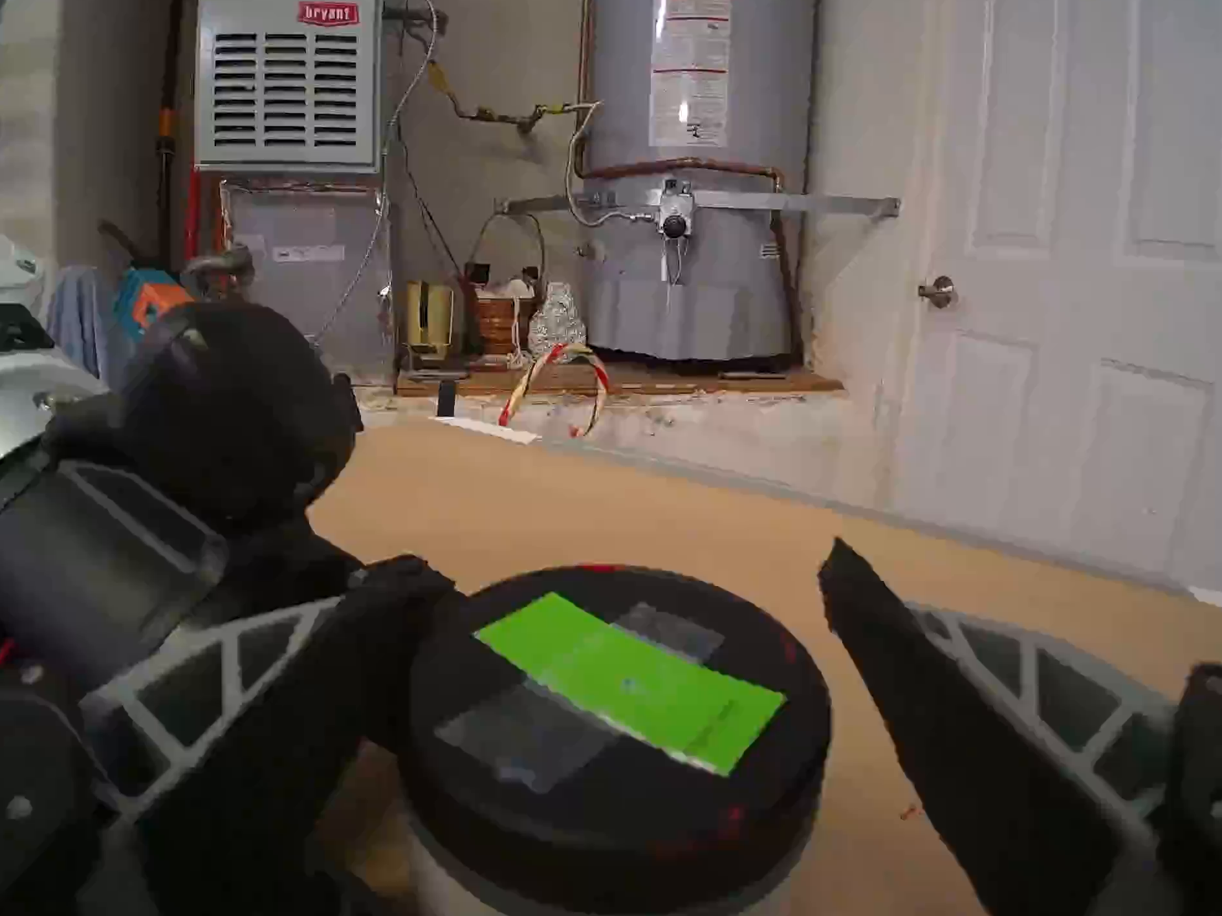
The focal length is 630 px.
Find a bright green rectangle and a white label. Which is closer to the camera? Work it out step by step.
Bright green rectangle: pixel (701, 714), depth ≈ 9.4 cm
White label: pixel (281, 251), depth ≈ 133.7 cm
Compare the depths: 9.4 < 133.7
Answer: bright green rectangle
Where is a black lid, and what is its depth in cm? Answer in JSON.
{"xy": [638, 830], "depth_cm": 7.6}
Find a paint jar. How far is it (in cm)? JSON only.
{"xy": [603, 879], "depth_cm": 7.4}
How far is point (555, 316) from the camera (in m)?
1.681
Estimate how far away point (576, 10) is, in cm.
184.5
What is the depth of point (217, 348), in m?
0.111
